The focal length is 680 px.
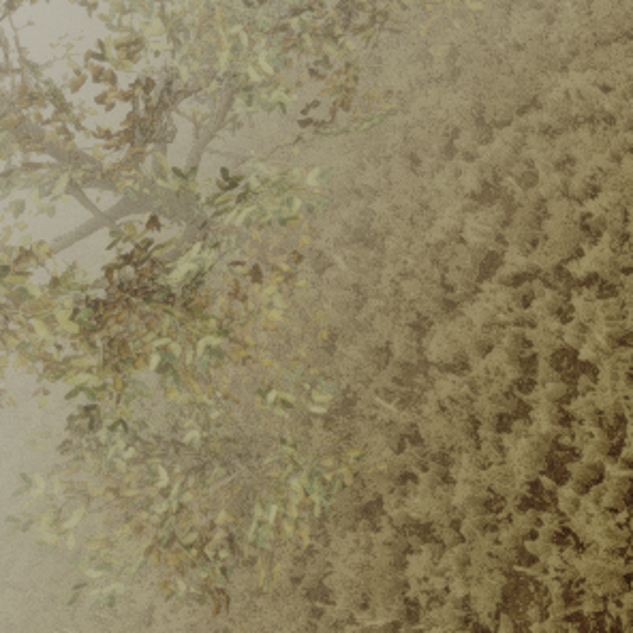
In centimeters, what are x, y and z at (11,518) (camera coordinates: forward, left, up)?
(721, 269, -174)

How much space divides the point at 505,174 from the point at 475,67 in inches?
68.4

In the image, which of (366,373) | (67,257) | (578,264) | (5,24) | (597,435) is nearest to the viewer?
(597,435)

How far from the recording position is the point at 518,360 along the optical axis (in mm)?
7680

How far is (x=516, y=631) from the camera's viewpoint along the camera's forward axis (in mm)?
6730

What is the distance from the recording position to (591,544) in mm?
6135

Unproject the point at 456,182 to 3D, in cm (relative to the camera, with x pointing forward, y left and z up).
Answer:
(908, -195, 186)

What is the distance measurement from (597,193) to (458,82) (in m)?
3.74

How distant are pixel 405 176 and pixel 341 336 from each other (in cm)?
253

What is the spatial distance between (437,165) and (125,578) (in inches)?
293

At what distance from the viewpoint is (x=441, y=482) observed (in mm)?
7934

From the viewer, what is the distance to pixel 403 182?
9.62 m

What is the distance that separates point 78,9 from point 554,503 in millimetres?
34537

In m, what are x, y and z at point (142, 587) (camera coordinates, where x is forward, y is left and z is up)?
(11.36, 2.39, -3.78)

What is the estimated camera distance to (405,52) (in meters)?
10.8

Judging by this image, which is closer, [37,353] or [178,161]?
[37,353]

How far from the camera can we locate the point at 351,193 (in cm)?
1128

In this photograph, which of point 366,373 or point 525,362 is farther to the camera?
point 366,373

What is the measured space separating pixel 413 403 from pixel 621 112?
4.36 meters

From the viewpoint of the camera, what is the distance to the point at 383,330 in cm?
888

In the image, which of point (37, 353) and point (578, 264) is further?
point (578, 264)

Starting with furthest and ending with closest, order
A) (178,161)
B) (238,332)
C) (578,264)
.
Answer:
(178,161) > (578,264) > (238,332)

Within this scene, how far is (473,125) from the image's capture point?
9.56m
